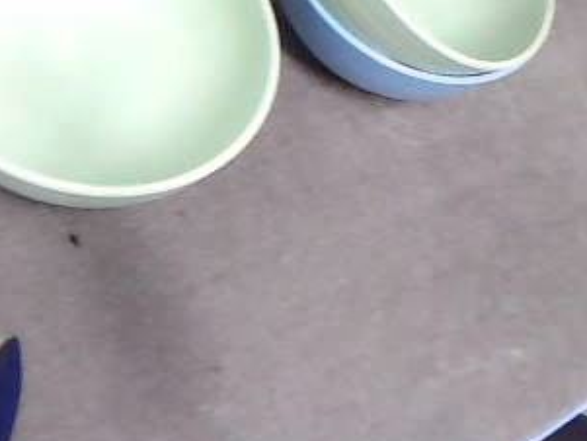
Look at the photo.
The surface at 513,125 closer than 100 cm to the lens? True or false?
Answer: True
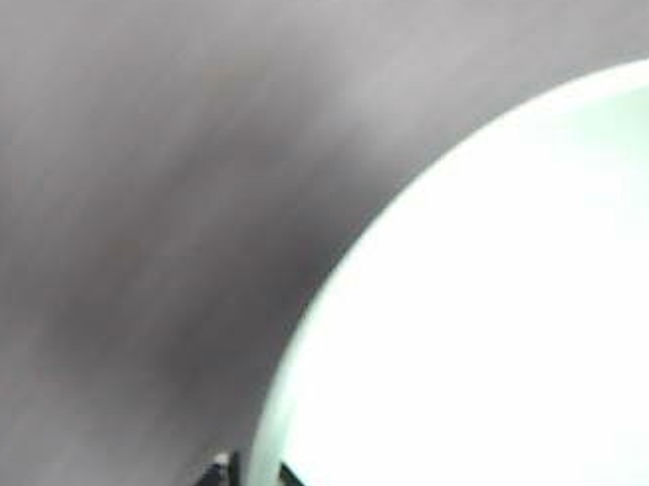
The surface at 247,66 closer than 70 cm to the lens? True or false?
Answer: True
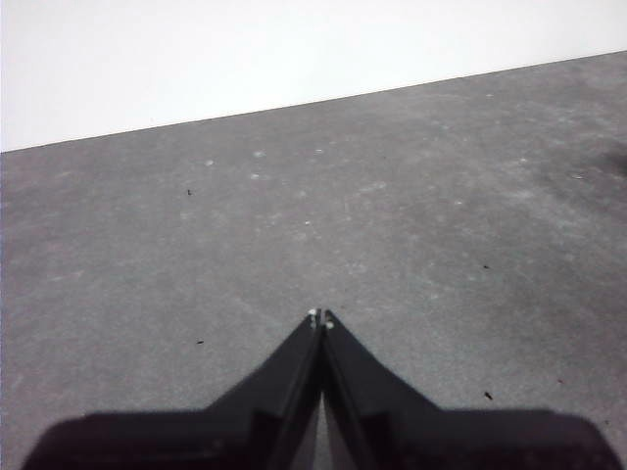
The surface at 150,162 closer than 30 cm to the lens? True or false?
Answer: False
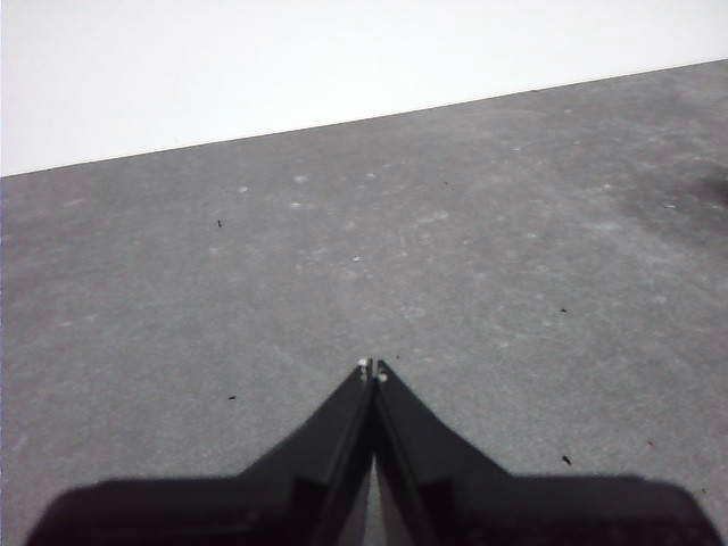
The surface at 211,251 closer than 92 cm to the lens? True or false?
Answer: True
